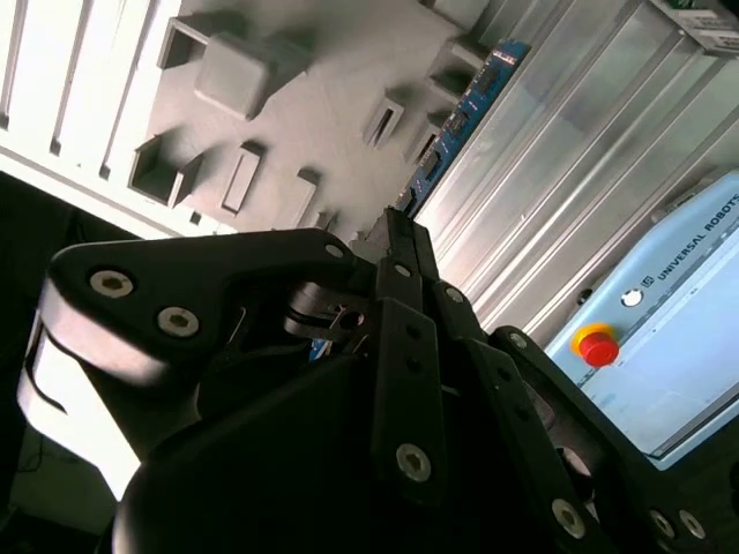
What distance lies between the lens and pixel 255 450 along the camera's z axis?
64mm

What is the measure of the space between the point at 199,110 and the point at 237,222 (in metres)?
0.092

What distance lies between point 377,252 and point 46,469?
79.89 inches

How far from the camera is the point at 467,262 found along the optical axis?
406 mm

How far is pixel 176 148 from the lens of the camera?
354 mm

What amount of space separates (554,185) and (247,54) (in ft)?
0.877

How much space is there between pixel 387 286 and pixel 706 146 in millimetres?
361

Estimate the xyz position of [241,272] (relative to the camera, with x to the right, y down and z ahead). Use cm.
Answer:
(-2.5, 0.0, 9.2)

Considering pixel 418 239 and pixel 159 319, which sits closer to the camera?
pixel 159 319

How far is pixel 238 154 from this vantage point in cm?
34.2

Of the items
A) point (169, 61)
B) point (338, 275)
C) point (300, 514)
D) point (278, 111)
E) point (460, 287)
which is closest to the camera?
point (300, 514)

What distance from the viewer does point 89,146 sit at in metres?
0.362

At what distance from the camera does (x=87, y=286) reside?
7.2cm

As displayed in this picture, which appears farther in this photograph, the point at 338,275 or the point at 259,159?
the point at 259,159

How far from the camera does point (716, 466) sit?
1708 mm

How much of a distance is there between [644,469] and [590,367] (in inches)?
13.71

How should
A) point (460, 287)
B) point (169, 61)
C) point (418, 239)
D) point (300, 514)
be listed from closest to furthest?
point (300, 514)
point (418, 239)
point (169, 61)
point (460, 287)

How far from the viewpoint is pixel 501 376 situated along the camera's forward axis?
0.098 metres

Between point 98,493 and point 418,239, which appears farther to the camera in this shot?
point 98,493

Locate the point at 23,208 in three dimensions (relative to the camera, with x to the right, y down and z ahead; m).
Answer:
(-0.927, -0.175, 1.217)

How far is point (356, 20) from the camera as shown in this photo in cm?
30.6

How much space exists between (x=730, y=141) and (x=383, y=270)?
1.207 feet

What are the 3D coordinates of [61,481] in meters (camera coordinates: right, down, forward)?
(-1.131, 0.770, 1.668)
